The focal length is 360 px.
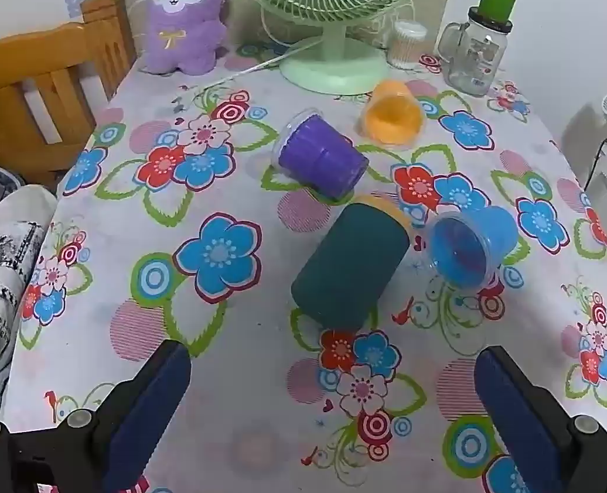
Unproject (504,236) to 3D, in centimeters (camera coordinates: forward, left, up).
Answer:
(29.2, -18.3, 0.8)

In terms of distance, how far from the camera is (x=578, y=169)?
2.739 ft

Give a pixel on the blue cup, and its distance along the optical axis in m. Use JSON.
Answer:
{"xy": [470, 244], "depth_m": 0.298}

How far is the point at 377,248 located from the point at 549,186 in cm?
31.7

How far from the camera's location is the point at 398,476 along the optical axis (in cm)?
23.3

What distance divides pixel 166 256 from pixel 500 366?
312 mm

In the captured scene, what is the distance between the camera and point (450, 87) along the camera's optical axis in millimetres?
525

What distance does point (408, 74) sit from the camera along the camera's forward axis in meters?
0.54

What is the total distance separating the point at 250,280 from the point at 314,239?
7.6cm

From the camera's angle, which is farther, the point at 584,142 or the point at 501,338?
the point at 584,142

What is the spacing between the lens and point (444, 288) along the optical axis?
0.33 metres

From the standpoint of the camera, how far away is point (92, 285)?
0.31 metres

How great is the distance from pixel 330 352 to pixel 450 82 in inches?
19.16

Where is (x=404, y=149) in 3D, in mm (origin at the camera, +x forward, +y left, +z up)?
(429, -126, 122)

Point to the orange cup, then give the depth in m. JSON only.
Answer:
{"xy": [392, 118], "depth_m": 0.415}

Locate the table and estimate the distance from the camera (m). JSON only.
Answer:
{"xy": [239, 449], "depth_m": 0.245}

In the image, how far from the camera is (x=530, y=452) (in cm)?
6.5

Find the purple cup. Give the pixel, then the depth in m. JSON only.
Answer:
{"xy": [321, 159], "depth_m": 0.342}

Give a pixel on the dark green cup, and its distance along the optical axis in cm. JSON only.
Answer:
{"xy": [350, 267], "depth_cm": 27.7}

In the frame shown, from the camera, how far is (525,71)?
23.79 inches

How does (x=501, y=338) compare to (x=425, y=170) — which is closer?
(x=501, y=338)

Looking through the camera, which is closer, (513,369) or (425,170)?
(513,369)
